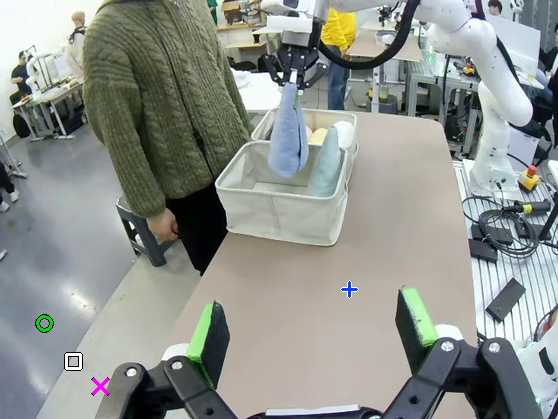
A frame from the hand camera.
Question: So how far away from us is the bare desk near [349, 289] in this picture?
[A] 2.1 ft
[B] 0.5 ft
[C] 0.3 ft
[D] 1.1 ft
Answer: A

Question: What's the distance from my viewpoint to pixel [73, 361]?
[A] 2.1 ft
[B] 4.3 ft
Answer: B

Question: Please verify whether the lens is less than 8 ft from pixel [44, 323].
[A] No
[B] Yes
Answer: B

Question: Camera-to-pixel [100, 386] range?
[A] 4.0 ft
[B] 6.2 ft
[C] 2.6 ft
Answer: A

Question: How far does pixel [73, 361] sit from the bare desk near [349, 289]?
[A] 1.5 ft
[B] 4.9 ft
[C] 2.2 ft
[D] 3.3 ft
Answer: B

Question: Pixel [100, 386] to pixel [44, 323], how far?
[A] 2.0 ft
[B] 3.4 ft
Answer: A

